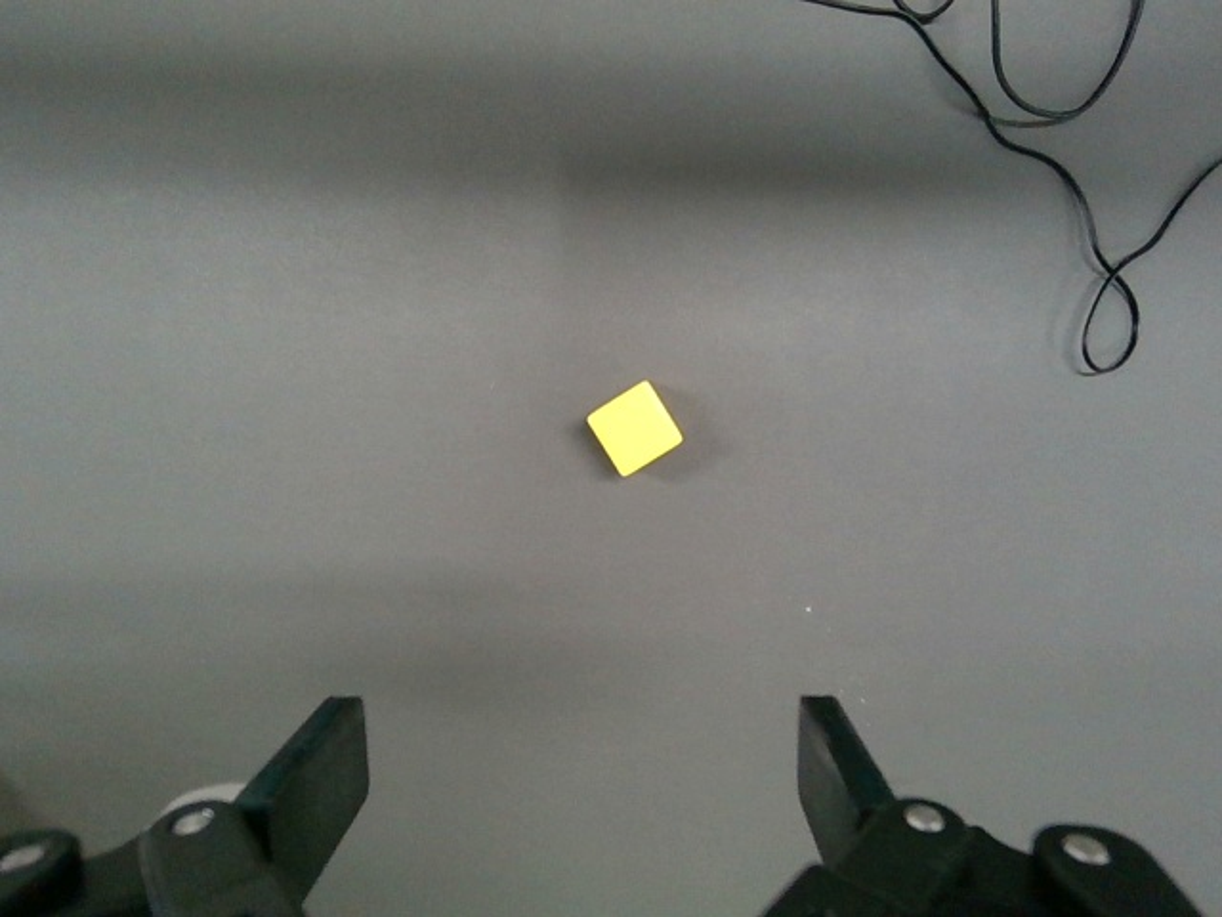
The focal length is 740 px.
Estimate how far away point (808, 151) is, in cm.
53.7
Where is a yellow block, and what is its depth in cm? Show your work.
Location: (634, 428)
Edge pixels: (615, 397), (653, 459)
Apparent size = √((653 − 615)² + (459 − 397)²) = 73 px
True size ≈ 5.0 cm
Depth = focal length × true size ÷ apparent size = 740 × 5.0 ÷ 73 = 50.7 cm
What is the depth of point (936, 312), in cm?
54.5
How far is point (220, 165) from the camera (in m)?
0.556
